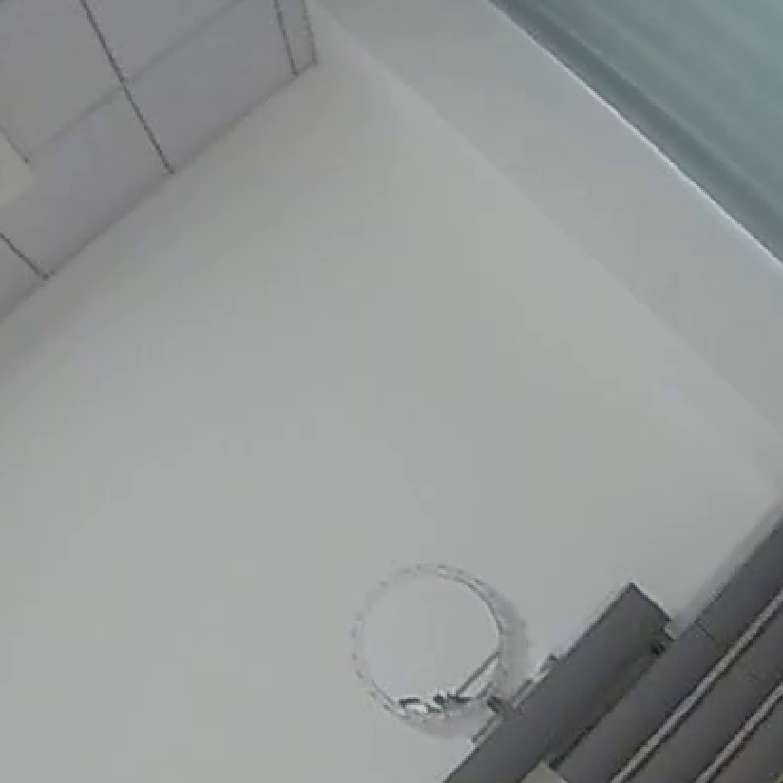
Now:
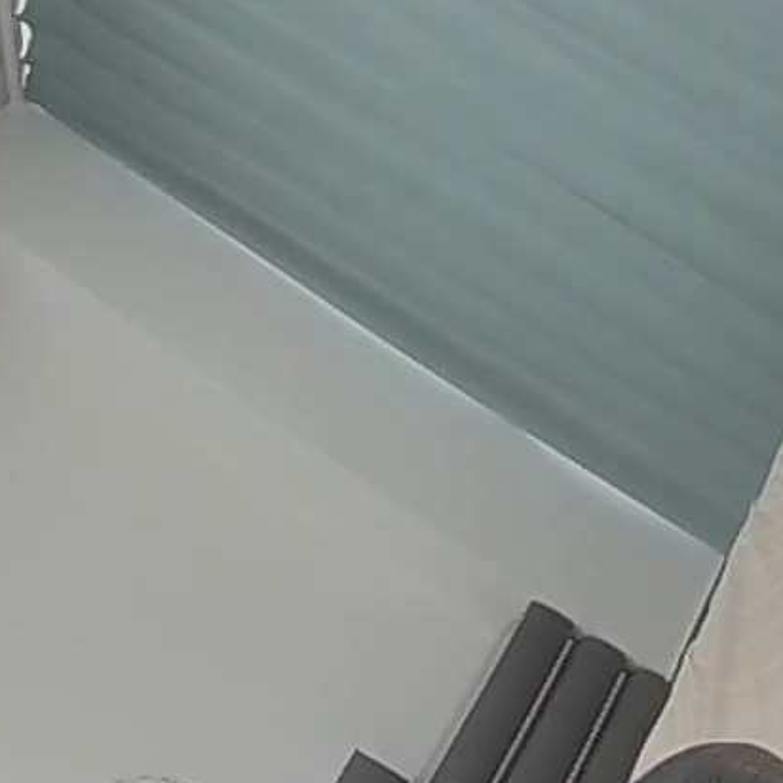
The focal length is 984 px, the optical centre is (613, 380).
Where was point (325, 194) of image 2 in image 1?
[683, 65]
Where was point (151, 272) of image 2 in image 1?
[510, 112]
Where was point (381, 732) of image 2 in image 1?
[654, 570]
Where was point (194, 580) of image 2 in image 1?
[513, 399]
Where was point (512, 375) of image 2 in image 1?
out of view
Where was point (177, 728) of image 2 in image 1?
[477, 528]
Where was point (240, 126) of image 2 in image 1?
out of view
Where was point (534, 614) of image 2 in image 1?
out of view
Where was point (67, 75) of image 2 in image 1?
out of view
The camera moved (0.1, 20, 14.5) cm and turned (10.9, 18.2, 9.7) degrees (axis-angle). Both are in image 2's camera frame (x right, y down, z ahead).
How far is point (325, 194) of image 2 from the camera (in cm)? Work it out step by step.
Same point in image 1: (683, 65)
Lens distortion: too large to triangulate
Depth by eye ≈ 274.9 cm
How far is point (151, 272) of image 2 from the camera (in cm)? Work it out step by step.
Same point in image 1: (510, 112)
Lens distortion: too large to triangulate
Depth by eye ≈ 291.9 cm
